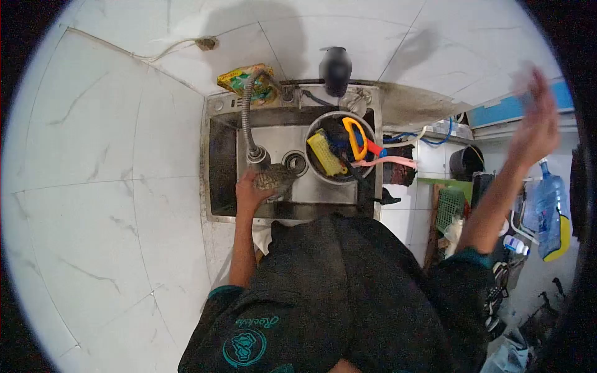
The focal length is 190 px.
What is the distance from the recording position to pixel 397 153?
1.182 metres

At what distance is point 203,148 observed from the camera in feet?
2.012

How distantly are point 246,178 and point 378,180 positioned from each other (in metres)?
0.383

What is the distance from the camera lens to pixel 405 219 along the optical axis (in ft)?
4.160

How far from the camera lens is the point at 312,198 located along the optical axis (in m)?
0.860

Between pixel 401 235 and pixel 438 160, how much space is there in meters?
0.658

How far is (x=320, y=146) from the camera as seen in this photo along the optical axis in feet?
1.596

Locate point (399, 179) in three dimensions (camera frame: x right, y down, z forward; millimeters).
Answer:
(765, -101, 1234)

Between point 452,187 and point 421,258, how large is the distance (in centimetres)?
62.8

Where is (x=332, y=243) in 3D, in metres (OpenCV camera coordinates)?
(0.085, 0.110, 0.404)

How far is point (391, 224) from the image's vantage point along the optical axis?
1.311 meters

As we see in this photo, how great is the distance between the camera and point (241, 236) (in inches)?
17.86

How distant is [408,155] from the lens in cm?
118.1

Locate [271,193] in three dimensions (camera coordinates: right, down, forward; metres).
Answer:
(-0.064, 0.000, 0.536)

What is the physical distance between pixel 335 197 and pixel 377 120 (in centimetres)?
38.5

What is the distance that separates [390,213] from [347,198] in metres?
0.739

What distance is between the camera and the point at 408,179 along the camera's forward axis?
47.57 inches

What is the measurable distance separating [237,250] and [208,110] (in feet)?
1.598
